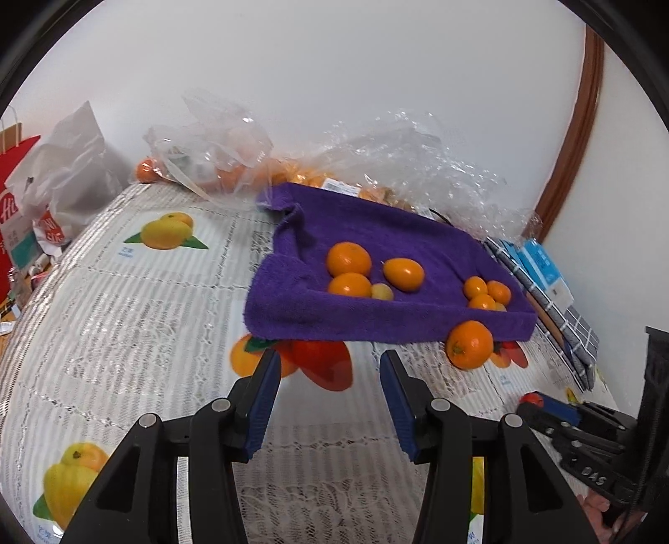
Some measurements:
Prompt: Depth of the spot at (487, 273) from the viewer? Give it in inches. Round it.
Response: About 14 inches.

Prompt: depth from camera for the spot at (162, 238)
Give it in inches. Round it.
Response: About 8 inches.

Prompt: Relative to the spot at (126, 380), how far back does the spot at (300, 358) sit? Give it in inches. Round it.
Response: About 2 inches.

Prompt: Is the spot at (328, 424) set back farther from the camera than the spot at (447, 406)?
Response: Yes.

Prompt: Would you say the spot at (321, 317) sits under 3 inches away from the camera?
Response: No.

